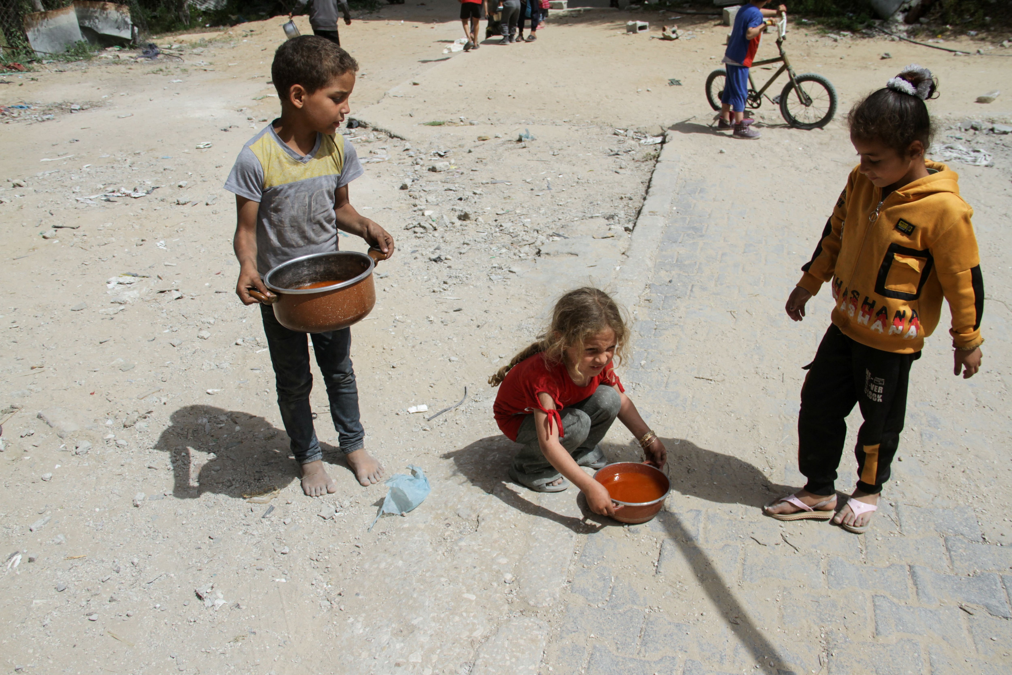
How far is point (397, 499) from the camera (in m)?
2.691
